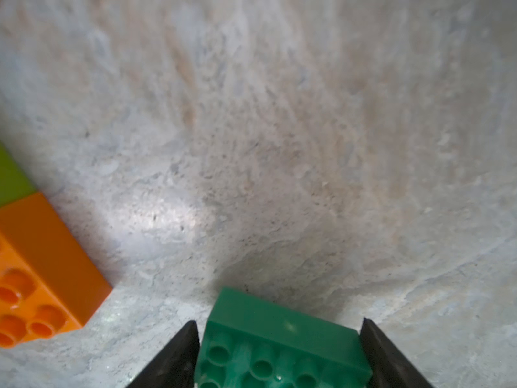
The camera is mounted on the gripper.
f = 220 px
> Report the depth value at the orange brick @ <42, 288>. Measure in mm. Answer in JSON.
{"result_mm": 77}
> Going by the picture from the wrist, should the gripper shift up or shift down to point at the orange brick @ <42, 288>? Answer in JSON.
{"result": "up"}
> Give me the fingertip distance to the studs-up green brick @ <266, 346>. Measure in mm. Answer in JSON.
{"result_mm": 17}
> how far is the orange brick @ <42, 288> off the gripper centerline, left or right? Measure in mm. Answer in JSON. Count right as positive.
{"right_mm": -84}
